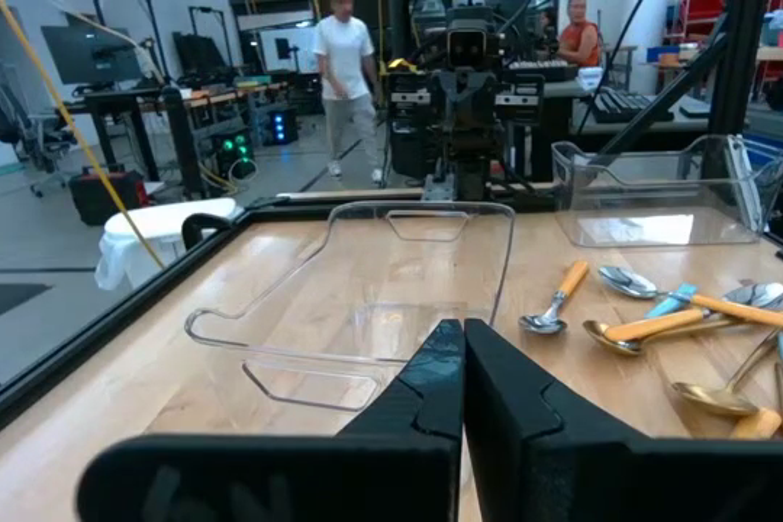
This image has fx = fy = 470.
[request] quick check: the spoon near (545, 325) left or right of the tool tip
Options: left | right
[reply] right
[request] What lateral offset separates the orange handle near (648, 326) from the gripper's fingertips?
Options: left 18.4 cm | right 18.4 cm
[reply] right 18.4 cm
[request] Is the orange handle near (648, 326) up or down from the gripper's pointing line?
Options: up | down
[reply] down
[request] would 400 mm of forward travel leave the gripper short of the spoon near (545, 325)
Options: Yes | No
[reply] No
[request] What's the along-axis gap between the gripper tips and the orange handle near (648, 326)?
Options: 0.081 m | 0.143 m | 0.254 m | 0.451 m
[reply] 0.254 m
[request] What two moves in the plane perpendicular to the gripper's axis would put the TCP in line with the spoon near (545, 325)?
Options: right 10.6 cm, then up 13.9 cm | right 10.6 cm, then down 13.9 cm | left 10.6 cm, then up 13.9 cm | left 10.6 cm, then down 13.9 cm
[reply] right 10.6 cm, then down 13.9 cm
